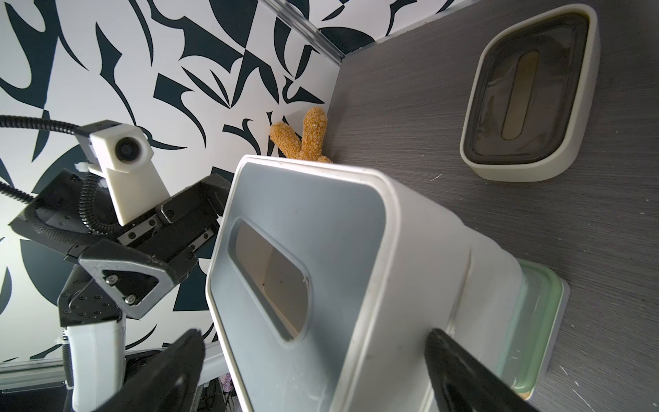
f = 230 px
approx. length of the dark lid near x=528, y=96 = 18 cm
